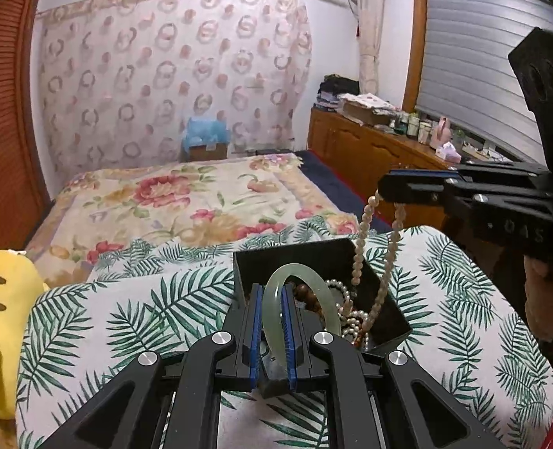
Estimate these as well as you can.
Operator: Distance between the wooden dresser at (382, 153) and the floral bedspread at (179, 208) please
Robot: Close to 1.308 m.
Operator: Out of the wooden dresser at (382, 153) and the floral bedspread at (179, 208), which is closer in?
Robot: The floral bedspread is nearer the lens.
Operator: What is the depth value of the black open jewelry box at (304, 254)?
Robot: I'd say 0.249 m.
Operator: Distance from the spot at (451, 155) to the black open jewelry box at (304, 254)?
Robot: It comes to 1.380 m.
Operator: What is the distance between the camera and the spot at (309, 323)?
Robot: Estimated at 0.091 m.
